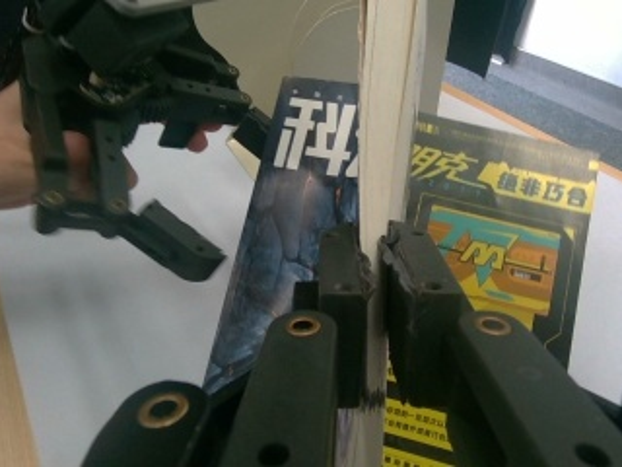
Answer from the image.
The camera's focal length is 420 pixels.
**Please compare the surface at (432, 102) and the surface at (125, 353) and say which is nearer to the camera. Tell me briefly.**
The nearer one is the surface at (125, 353).

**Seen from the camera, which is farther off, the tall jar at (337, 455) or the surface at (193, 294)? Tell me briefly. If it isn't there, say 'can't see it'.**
can't see it

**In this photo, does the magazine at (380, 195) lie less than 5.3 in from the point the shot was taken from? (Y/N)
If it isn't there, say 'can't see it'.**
Y

